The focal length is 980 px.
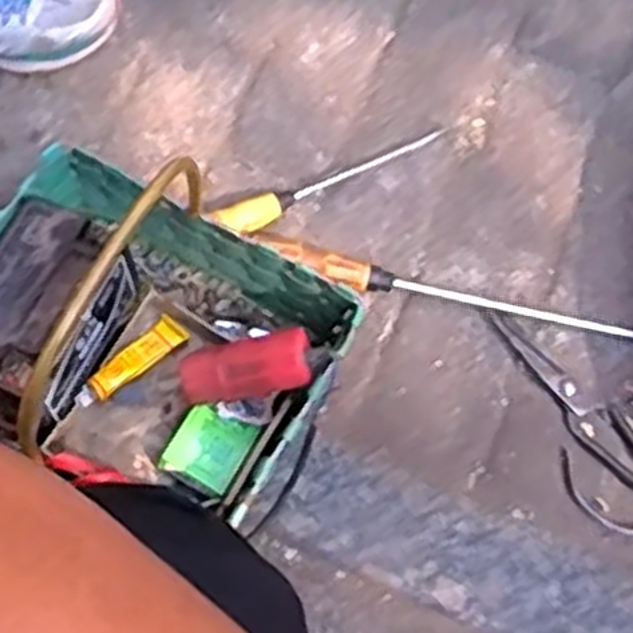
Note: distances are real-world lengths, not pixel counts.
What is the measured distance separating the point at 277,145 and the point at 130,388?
0.926 ft

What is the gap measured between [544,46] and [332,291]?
36.7 cm

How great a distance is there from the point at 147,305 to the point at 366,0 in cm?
38.6

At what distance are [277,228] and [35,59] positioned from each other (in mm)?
278

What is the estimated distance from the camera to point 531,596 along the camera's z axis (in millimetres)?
790

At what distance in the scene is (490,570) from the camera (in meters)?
0.793

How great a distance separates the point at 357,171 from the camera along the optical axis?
2.910 feet

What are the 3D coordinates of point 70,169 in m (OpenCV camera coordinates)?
(-0.202, -0.121, 0.776)

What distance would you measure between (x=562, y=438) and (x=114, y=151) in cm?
45.2

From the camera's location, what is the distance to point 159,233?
80.4 cm

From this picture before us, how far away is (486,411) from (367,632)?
0.665ft

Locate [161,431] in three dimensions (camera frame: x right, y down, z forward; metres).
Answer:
(-0.120, 0.088, 0.745)

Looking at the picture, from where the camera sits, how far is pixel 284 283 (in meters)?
0.777

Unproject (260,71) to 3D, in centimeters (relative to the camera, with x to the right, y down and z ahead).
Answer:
(-5.5, -23.0, 91.5)

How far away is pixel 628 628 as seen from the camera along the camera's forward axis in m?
0.793

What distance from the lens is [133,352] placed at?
75.9 cm

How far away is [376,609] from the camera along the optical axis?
76.6cm

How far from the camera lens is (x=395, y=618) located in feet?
2.516
